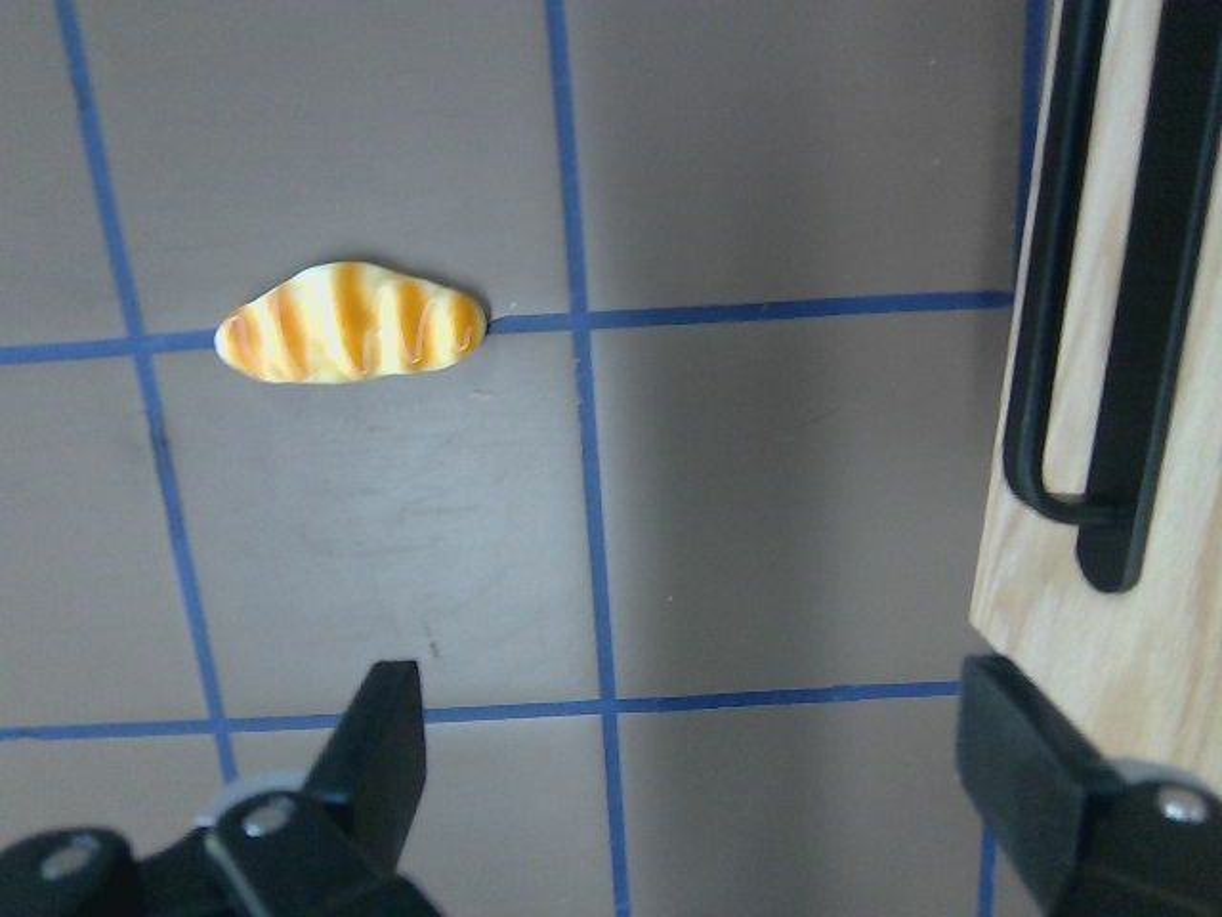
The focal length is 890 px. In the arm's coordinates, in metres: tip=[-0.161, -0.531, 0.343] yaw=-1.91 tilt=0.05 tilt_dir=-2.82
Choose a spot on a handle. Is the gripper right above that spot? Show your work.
Handle: at (1114, 511)
Going straight down, the gripper lands at: (641, 375)
Gap right in the picture ≈ 0.138 m
Gap up in the picture ≈ -0.009 m
Picture right, in the arm's axes = (cos(yaw), sin(yaw)) = (cos(-1.91), sin(-1.91)) = (-0.333, -0.943)
Picture up, in the arm's axes = (-sin(yaw), cos(yaw)) = (0.943, -0.333)
Move = gap right × picture right + gap up × picture up = 0.138 × (-0.333, -0.943) + (-0.009) × (0.943, -0.333) = (-0.054, -0.127) m
Goal = tip + move = (-0.161, -0.531) + (-0.054, -0.127) = (-0.215, -0.658) m
Length of the move = √((-0.054)² + (-0.127)²) = 0.138 m
Lined up (within 0.02 m)? 0.138 ≥ 0.02, so no
